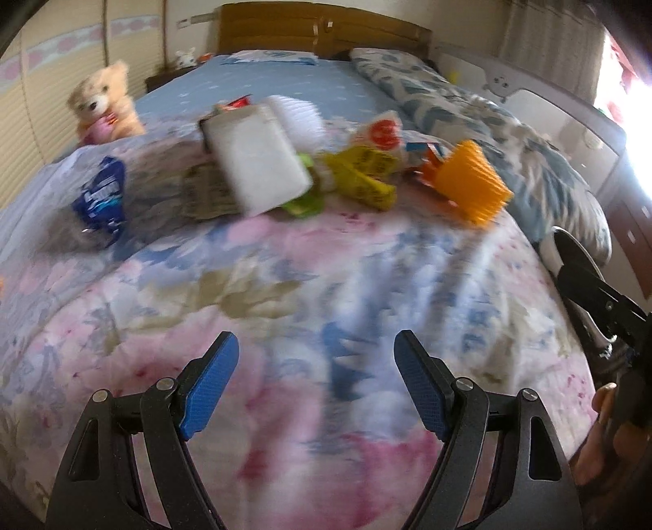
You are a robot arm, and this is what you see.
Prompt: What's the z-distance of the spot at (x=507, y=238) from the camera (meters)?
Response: Its depth is about 0.226 meters.

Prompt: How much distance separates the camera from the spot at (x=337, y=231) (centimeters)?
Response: About 19.8 centimeters.

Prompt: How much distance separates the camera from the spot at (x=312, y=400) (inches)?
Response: I'd say 4.7 inches.

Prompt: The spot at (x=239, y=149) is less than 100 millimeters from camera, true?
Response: Nope

